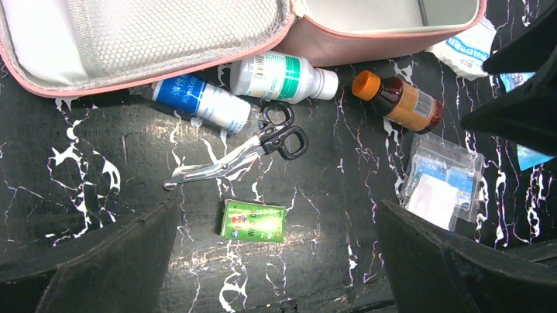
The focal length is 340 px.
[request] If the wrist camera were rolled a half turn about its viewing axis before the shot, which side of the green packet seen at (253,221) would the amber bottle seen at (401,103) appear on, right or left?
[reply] left
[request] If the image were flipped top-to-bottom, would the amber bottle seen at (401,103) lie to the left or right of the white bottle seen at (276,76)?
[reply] right
